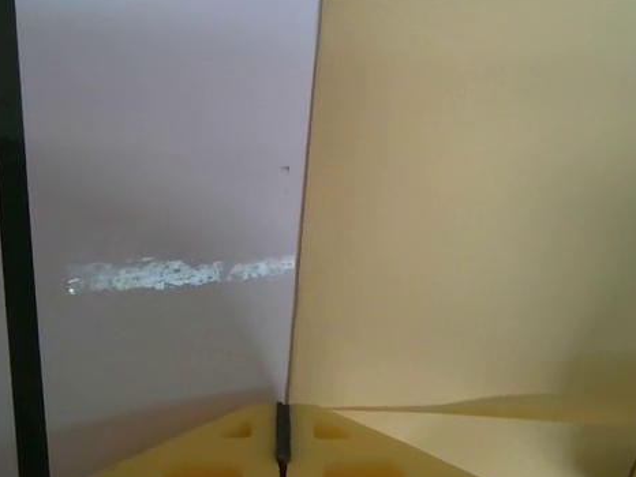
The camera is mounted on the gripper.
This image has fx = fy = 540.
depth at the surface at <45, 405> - 3 inches.
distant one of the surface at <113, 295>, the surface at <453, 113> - The surface at <453, 113>.
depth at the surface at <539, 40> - 5 inches.
